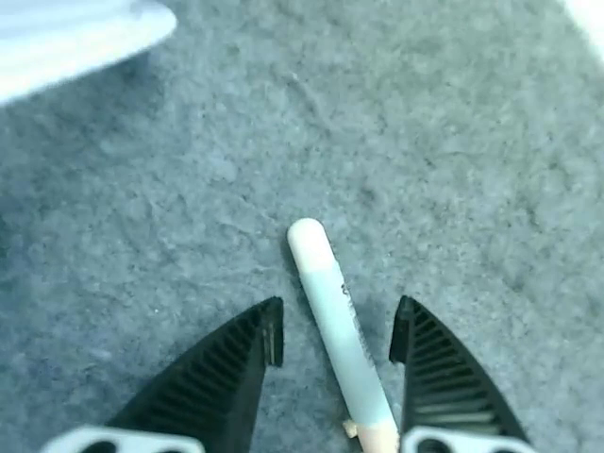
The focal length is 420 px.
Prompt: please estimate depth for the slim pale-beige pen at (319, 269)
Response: roughly 4.9 inches

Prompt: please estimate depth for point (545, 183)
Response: roughly 5.4 inches

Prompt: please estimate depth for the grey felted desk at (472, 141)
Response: roughly 5.3 inches

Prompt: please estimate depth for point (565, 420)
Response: roughly 5.6 inches

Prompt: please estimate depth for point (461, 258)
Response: roughly 5.4 inches

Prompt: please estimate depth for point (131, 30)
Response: roughly 4.6 inches

